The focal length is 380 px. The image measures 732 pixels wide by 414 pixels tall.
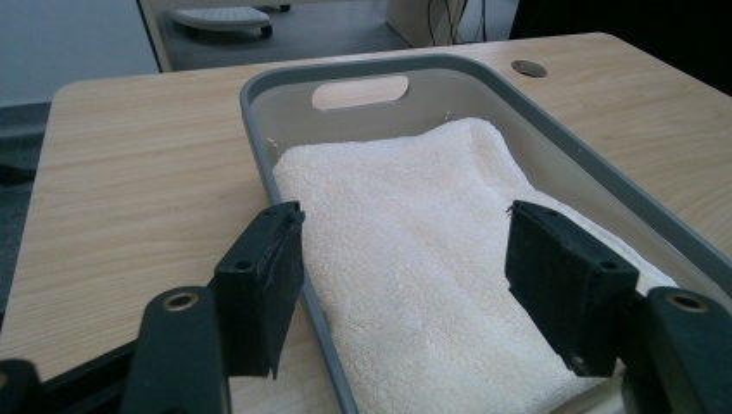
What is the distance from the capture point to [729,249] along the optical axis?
0.305 metres

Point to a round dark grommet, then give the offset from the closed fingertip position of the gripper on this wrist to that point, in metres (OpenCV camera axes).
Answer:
[527,69], offset (0.210, -0.192, 0.391)

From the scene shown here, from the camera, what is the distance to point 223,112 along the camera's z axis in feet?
1.198

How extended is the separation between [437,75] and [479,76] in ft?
0.108

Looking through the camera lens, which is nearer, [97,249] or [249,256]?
[249,256]

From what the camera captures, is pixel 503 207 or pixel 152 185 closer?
pixel 503 207

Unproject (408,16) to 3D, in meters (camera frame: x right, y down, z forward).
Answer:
(0.211, -0.912, 1.786)

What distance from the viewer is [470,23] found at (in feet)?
5.579

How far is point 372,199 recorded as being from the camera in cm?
21.4

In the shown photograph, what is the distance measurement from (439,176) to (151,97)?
1.009 feet

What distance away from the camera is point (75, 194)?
0.907 feet

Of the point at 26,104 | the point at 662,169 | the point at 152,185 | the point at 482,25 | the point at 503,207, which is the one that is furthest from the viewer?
the point at 482,25

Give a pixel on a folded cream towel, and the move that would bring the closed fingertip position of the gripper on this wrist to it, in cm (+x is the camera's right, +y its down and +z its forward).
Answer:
[432,266], offset (2.4, 2.4, 7.8)

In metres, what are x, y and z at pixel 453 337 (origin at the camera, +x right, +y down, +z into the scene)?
(0.040, 0.059, 0.167)

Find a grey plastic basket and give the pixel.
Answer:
(259,130)

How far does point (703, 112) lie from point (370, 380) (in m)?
0.567

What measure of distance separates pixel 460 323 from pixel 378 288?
0.041 m

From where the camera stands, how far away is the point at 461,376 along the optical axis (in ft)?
0.497

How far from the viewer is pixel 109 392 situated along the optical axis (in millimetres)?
61

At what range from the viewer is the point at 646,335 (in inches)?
2.42
